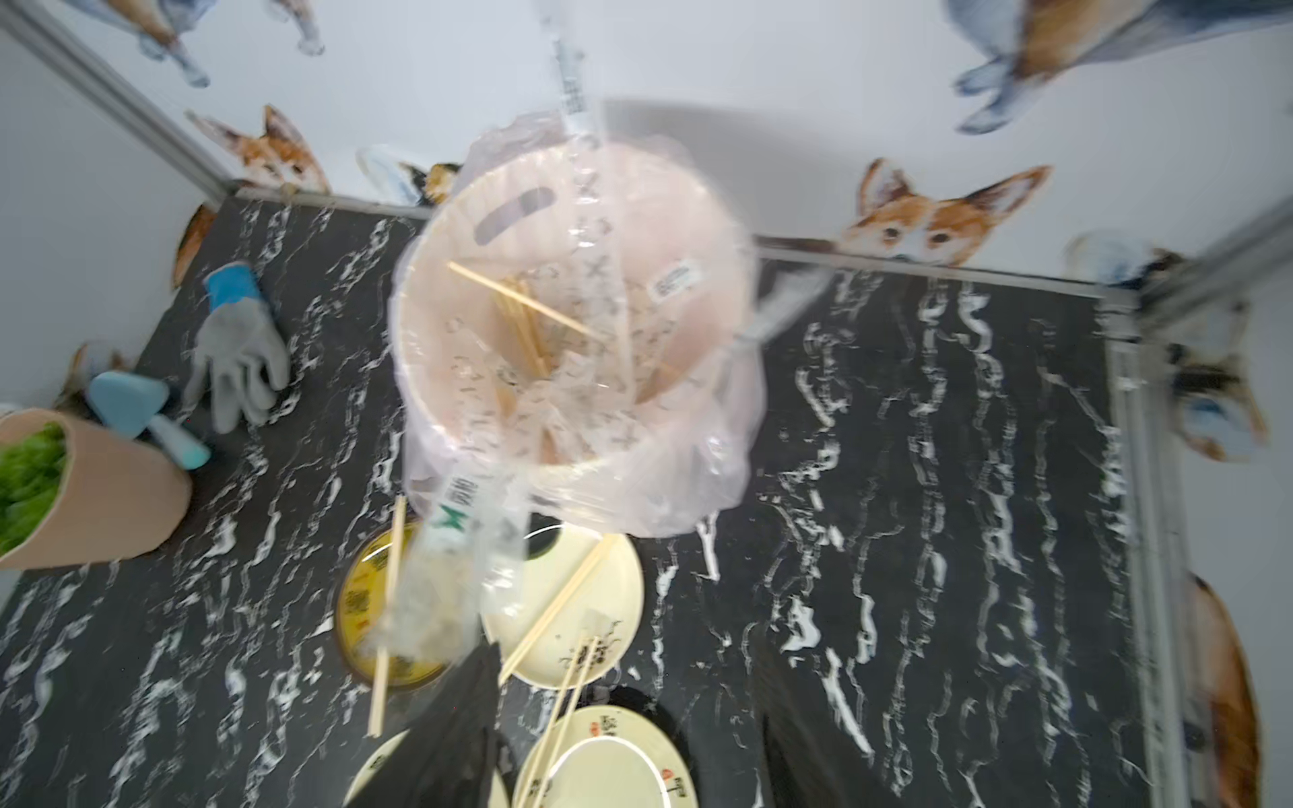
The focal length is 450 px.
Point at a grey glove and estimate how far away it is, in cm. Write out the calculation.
Location: (240, 349)
Edges: (225, 433), (257, 299)
Apparent size = √((257 − 225)² + (433 − 299)²) = 138 px
Real size ≈ 15.8 cm
Distance from the camera = focal length × real size ÷ apparent size = 450 × 15.8 ÷ 138 = 51.5 cm
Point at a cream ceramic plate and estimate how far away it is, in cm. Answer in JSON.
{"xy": [608, 593], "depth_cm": 42.2}
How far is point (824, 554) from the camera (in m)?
0.42
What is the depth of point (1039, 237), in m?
0.46
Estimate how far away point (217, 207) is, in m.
0.67
